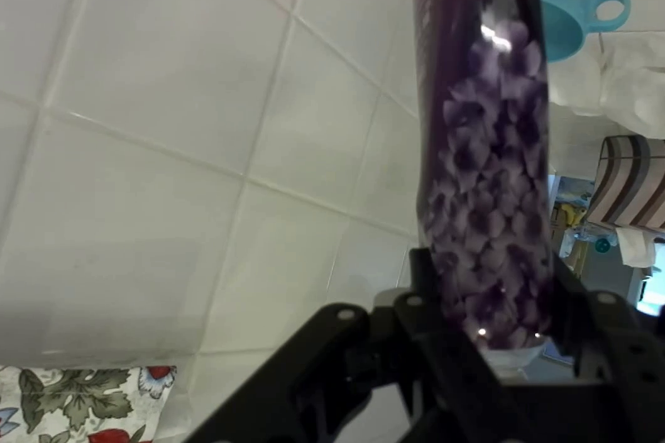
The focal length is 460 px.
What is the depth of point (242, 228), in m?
0.298
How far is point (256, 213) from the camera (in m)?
0.306
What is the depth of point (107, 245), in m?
0.230
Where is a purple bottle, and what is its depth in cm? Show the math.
Position in the image: (481, 65)
Opposite edges: (421, 179), (546, 176)
Size in the image = √((546 − 421)² + (179 − 176)²) = 125 px
Physical size ≈ 3.9 cm
Distance from the camera = focal length × physical size ÷ size in the image = 460 × 3.9 ÷ 125 = 14.4 cm
